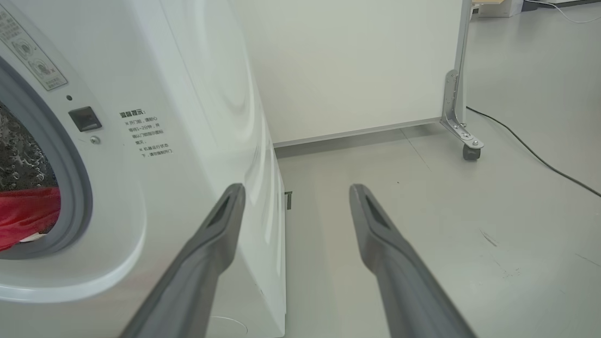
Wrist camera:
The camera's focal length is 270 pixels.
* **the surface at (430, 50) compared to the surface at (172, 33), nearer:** The surface at (172, 33)
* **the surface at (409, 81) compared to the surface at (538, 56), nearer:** The surface at (409, 81)
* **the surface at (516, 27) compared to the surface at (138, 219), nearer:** The surface at (138, 219)
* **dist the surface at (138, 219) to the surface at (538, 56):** 1.858 m
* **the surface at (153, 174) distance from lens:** 0.243 m
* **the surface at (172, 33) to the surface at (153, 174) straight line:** 0.126 m
